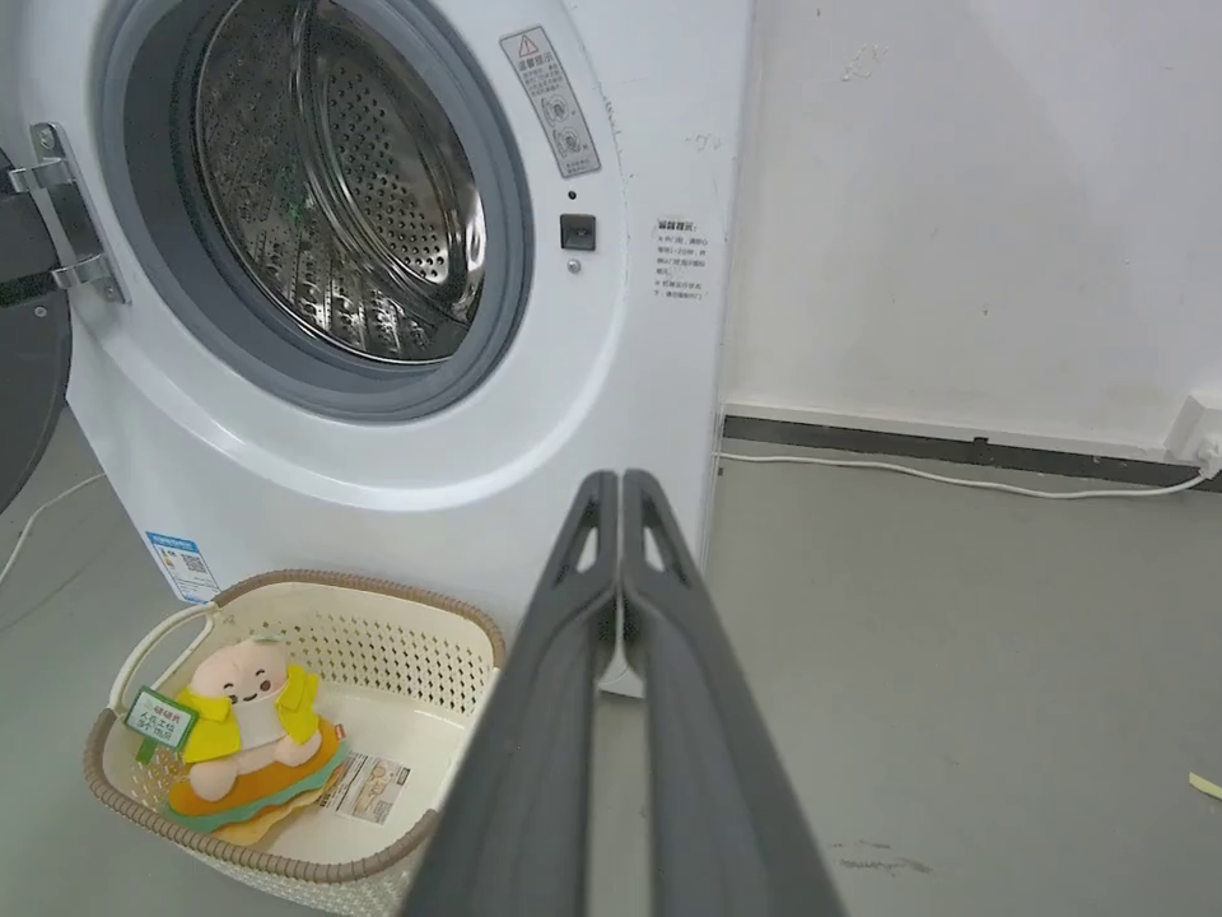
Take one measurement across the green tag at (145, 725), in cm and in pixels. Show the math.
Real span ≈ 5.1 cm
Edge pixels: (125, 715), (182, 744)
Apparent span = √((182 - 125)² + (744 - 715)²) = 64 px
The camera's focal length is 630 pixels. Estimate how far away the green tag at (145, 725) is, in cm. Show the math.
Distance = focal length · real span / apparent span = 630 · 5.1 / 64 = 50.2 cm
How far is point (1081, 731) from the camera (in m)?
0.604
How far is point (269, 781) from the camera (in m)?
0.513
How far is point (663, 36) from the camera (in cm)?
31.0
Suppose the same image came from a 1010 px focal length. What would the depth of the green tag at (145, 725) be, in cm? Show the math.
Distance = focal length · real span / apparent span = 1010 · 5.1 / 64 = 80.5 cm
